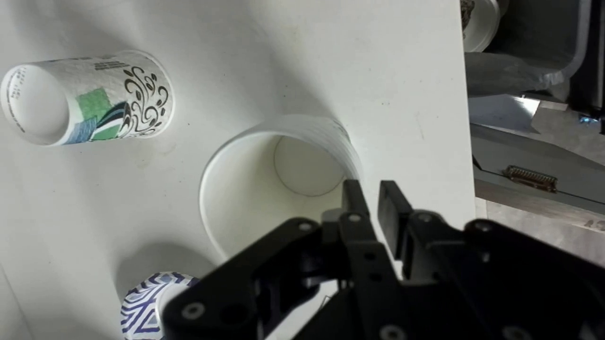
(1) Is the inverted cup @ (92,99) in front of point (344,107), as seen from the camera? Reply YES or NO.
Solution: YES
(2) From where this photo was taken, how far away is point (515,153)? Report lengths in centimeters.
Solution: The camera is 47.9 cm from point (515,153).
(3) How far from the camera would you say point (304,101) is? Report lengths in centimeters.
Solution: Its depth is about 32.9 cm.
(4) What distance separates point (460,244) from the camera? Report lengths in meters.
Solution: Close to 0.104 m.
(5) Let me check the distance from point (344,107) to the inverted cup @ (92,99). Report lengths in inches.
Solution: My estimate is 8.1 in.
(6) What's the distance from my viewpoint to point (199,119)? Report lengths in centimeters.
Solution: The camera is 35.3 cm from point (199,119).
